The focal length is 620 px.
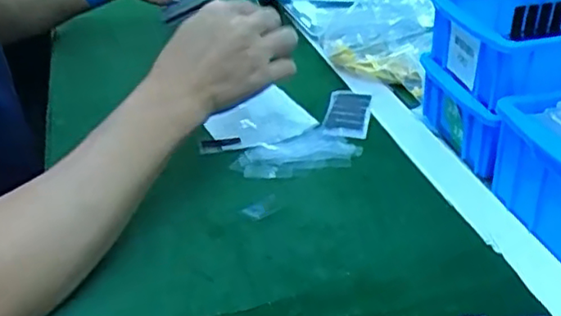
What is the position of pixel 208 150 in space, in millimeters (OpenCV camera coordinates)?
(-63, -7, 557)

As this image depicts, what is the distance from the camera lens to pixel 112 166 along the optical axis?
409mm

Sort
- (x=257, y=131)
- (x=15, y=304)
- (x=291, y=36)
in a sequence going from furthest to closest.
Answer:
(x=257, y=131), (x=291, y=36), (x=15, y=304)

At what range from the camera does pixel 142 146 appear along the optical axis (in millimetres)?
416

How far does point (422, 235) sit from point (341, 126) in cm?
17.7

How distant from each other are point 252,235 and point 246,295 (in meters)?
0.06

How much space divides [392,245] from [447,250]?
0.127ft

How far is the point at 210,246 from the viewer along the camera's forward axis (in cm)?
44.0

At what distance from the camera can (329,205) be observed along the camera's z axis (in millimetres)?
486

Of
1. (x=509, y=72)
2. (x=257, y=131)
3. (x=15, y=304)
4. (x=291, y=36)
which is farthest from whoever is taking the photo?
(x=257, y=131)

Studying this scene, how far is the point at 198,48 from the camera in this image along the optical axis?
46.9 cm

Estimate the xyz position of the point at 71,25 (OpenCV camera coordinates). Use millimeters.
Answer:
(-261, -166, 806)

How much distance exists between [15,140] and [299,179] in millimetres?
248

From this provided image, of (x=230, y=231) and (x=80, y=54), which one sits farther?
(x=80, y=54)

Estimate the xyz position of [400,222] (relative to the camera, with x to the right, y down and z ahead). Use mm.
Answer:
(90, 48, 461)

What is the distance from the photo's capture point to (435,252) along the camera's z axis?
42.8cm

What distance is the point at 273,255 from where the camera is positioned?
1.408 ft

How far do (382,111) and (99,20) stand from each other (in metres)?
0.39

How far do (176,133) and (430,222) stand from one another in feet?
0.64

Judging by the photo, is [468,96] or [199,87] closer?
[199,87]

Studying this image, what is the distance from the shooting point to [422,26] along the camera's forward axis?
0.65 metres

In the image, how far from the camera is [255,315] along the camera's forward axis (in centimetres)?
38.3

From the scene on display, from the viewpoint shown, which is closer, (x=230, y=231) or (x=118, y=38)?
(x=230, y=231)
